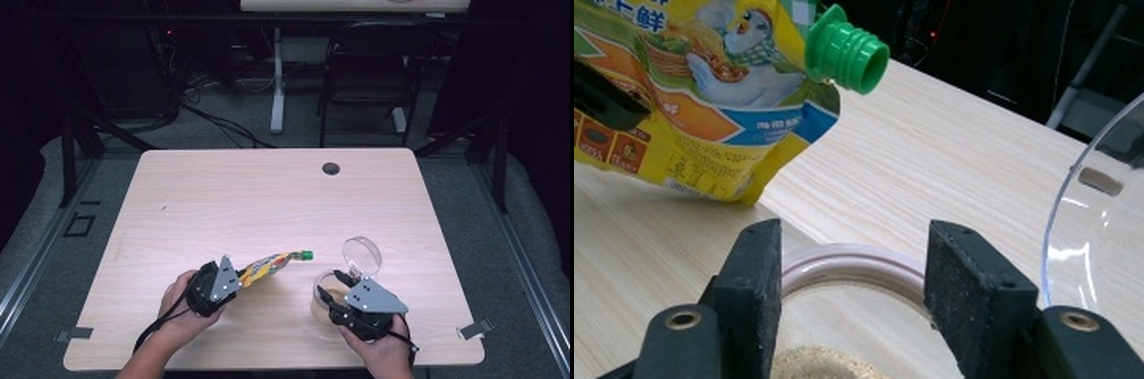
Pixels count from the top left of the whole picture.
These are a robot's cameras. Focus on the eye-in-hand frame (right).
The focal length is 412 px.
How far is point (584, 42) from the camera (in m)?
0.17
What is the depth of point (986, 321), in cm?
7.4
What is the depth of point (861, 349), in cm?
21.4
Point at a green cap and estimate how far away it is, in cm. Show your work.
Location: (848, 48)
Endpoints: (808, 29), (876, 83)
Size in pixels = sqrt((876 - 808)^2 + (83 - 29)^2) = 87 px
Real size: about 2.8 cm
Distance = focal length * real size / size in pixels = 412 * 2.8 / 87 = 13.3 cm
